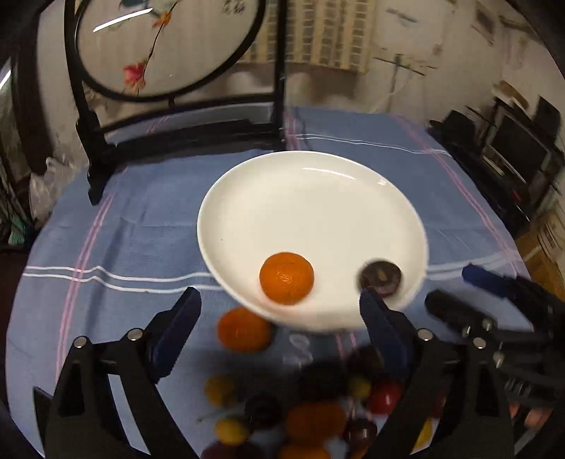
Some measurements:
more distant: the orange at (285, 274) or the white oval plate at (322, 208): white oval plate
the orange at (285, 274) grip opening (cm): 4.3
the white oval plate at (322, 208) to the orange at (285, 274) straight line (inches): 5.2
